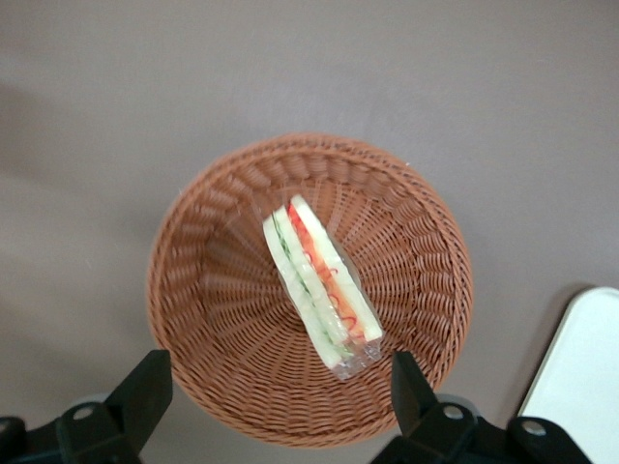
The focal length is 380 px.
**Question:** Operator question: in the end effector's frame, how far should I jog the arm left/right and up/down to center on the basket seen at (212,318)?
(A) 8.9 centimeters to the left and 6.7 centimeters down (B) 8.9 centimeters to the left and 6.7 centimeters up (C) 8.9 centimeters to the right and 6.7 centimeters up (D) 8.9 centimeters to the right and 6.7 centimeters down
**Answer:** (A)

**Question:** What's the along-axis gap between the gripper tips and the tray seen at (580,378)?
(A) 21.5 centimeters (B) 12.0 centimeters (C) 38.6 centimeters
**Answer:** (A)

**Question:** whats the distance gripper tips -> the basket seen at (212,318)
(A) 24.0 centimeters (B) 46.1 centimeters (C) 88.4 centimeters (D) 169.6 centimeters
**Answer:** (A)

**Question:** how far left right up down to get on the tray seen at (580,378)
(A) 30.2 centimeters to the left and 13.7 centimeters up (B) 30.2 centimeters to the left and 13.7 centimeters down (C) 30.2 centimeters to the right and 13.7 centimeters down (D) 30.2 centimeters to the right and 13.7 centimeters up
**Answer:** (C)

